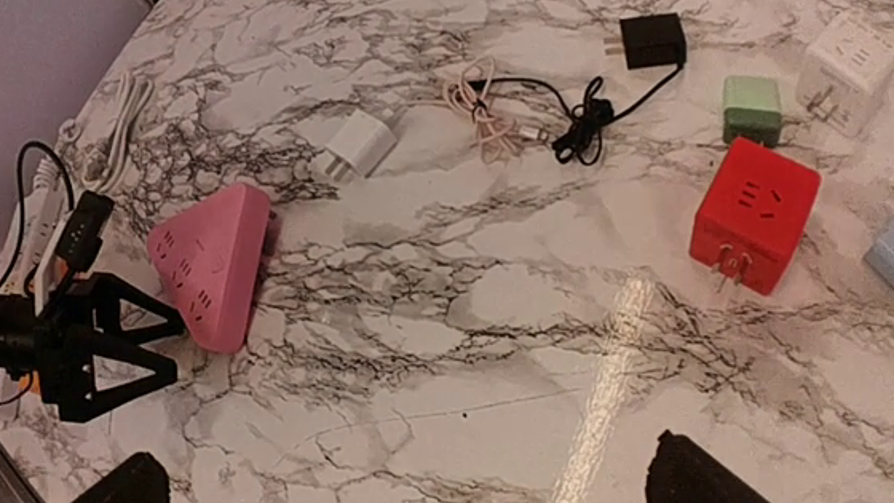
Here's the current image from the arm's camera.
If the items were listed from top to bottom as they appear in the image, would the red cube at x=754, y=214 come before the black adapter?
no
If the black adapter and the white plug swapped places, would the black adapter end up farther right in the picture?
no
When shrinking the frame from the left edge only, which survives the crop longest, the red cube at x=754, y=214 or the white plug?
the red cube
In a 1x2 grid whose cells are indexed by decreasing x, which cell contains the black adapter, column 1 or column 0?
column 0
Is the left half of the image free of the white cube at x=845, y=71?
yes
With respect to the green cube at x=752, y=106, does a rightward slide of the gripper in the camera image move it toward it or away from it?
toward it
